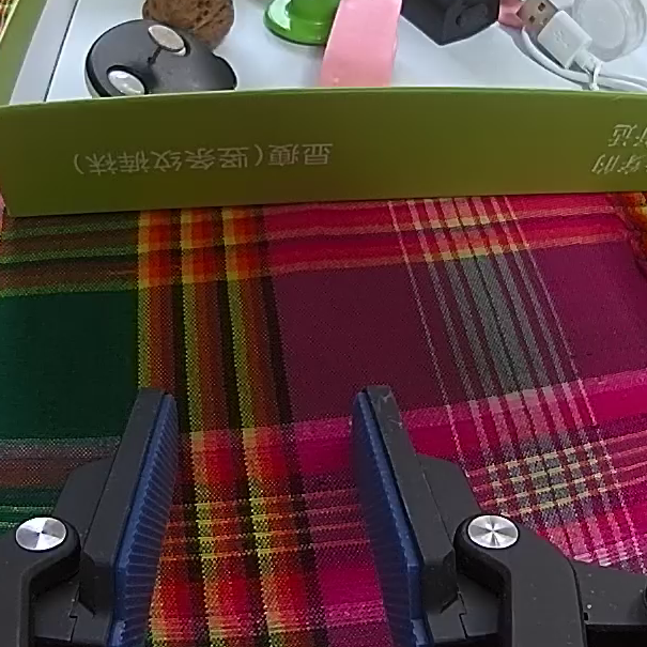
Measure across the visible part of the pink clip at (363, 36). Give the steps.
Actual span: about 1.8 cm
Edge pixels: (330, 31), (397, 42)
Span in pixels = sqrt((397 - 330)^2 + (42 - 31)^2) = 68 px
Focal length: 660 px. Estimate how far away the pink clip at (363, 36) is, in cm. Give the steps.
Depth = focal length * actual span / span in pixels = 660 * 1.8 / 68 = 17.5 cm
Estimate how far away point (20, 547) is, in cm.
7.4
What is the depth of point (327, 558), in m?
0.11
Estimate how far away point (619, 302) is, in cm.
14.4
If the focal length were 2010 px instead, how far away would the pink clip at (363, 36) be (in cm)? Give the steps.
Depth = focal length * actual span / span in pixels = 2010 * 1.8 / 68 = 53.2 cm
